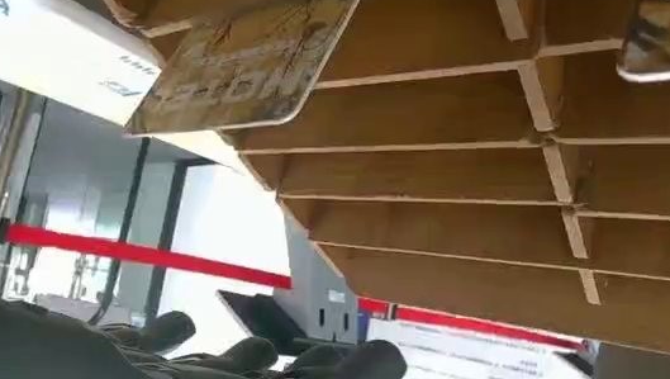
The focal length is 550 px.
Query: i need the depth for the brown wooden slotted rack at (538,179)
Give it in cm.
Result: 14
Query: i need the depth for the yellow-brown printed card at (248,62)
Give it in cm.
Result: 11
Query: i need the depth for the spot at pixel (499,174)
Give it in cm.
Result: 15
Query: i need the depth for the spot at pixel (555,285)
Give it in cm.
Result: 18
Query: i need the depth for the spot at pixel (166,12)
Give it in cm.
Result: 14
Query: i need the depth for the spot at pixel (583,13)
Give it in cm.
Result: 11
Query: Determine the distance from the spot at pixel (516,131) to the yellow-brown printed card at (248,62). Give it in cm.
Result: 6
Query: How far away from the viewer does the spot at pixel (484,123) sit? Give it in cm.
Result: 13
